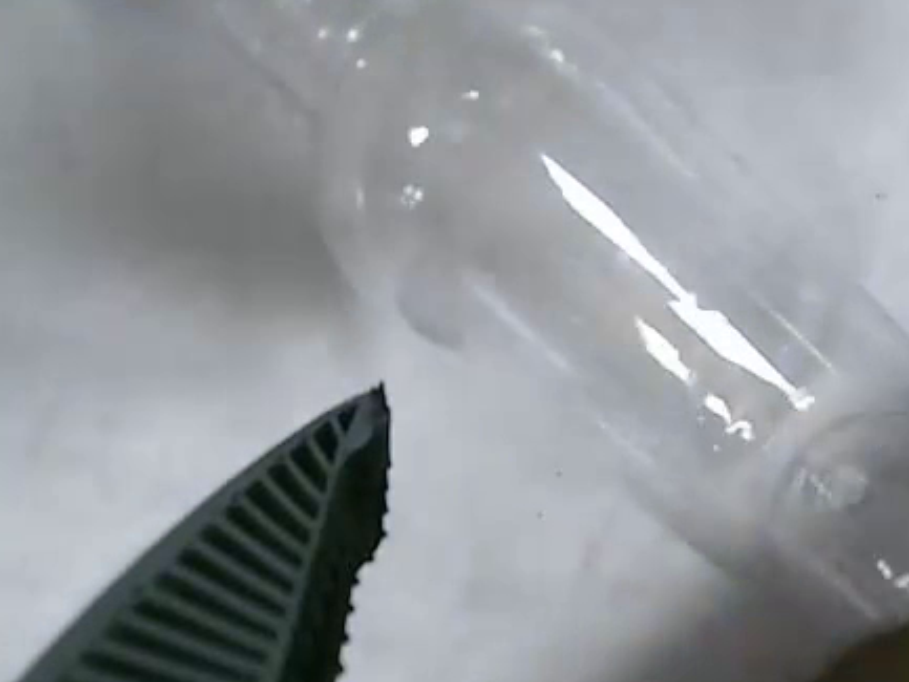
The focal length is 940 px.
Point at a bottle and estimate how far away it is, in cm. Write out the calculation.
Position in the image: (519, 198)
Edges: (530, 362), (711, 136)
Size in the image = sqrt((711 - 530)**2 + (362 - 136)**2) = 290 px
Real size ~ 4.5 cm
Distance = focal length * real size / size in the image = 940 * 4.5 / 290 = 14.6 cm
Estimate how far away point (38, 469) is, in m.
0.131
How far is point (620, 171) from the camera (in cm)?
14.5
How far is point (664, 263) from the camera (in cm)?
15.0
